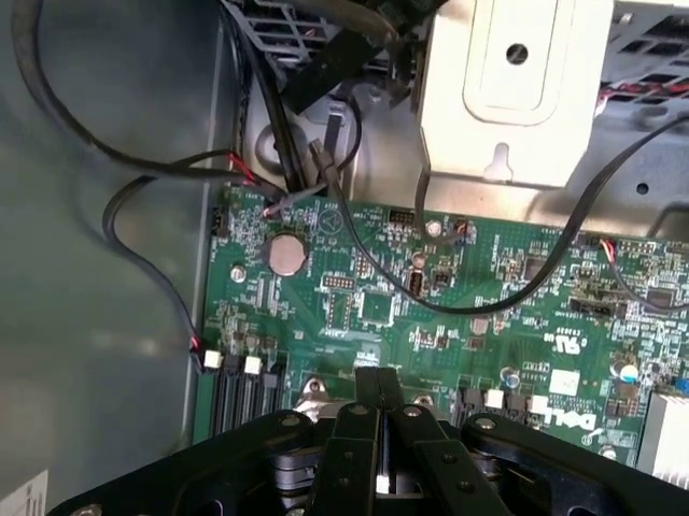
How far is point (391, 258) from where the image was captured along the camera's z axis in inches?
8.31

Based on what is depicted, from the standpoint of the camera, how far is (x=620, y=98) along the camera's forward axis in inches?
7.64

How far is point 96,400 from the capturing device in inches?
5.73

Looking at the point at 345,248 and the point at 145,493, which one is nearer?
the point at 145,493

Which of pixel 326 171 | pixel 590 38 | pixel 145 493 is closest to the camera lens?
pixel 145 493

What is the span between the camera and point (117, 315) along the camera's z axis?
15.2 cm

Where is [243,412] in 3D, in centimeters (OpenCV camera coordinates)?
(-5.3, 8.0, 22.4)

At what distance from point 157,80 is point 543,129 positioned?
137mm

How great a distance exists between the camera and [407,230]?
20.9 centimetres

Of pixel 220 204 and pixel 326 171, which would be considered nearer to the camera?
pixel 326 171

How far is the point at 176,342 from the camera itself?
200 millimetres

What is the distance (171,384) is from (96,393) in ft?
0.195

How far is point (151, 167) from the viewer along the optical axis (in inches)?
5.01

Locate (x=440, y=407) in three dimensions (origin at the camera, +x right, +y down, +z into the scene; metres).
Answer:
(0.049, 0.074, 0.215)

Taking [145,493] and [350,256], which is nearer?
[145,493]

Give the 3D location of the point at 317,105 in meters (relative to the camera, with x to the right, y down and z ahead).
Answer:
(-0.014, -0.082, 0.221)

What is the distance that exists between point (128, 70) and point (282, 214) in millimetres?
93

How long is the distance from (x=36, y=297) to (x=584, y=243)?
216 millimetres

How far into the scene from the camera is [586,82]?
11.9 centimetres

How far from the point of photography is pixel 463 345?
211mm

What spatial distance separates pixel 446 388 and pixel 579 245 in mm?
95

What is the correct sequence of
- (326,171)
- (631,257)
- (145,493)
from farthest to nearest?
(631,257) > (326,171) > (145,493)

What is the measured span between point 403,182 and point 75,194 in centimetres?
14.8
